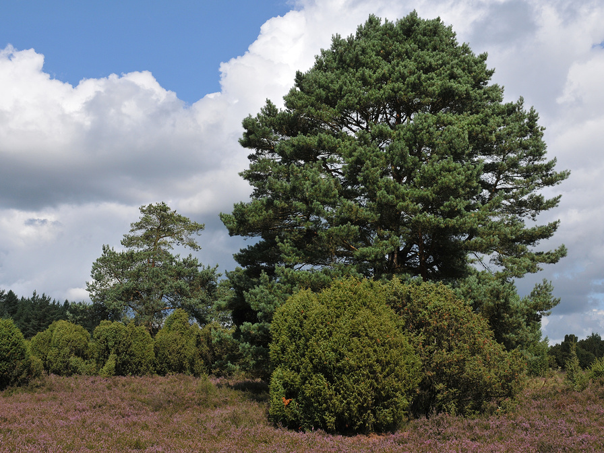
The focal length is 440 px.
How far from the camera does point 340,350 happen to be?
9.77 m

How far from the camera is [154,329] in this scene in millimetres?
37582

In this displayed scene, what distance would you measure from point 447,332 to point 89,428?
854 cm

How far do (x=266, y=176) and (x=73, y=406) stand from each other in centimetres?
1152

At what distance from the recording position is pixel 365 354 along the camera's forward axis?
9.63m

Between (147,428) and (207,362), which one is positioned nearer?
(147,428)

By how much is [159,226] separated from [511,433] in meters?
36.6

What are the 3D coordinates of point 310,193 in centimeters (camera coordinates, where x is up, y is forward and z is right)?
(114, 1549, 30)

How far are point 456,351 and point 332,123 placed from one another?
37.9 ft

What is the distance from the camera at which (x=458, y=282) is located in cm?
1583

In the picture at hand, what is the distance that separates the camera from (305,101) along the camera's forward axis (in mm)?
18470

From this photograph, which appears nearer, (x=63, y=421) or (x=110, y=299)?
(x=63, y=421)

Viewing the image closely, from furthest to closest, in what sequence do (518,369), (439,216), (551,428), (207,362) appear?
(207,362), (439,216), (518,369), (551,428)

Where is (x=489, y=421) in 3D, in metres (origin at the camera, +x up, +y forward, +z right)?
(-4.26, 9.73, 4.09)

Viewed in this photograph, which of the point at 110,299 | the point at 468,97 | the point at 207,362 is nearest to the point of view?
the point at 468,97

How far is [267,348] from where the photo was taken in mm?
16149

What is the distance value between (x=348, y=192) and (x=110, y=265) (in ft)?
88.0

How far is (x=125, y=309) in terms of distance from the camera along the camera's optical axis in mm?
35728

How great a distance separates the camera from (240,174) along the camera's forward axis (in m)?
21.0

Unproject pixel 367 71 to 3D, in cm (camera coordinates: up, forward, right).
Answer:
(633, 1817, 266)

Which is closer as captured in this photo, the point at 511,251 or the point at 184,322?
the point at 511,251

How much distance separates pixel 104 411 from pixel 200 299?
78.5 ft

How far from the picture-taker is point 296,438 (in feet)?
29.7
